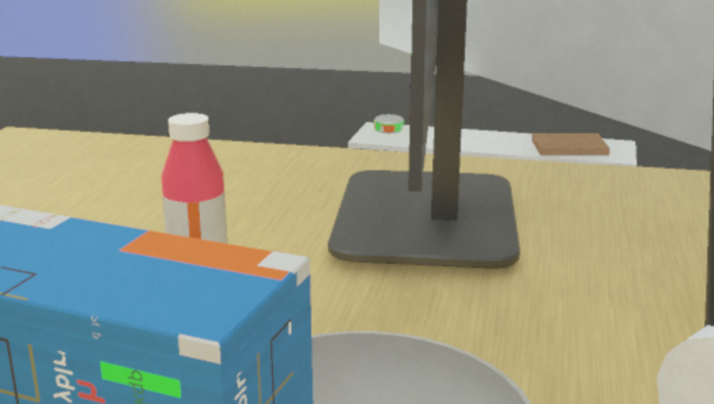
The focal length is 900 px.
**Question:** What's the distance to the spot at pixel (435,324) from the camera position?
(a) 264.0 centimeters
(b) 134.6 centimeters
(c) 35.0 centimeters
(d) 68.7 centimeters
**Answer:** d

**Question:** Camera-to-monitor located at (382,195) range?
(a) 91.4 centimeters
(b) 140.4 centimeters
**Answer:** a

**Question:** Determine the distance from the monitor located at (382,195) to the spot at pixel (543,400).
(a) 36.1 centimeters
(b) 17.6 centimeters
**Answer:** a

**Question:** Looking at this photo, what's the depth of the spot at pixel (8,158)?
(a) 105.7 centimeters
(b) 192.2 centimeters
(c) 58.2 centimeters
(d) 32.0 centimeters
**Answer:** a

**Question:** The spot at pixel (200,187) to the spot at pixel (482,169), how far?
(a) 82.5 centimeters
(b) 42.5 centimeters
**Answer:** b

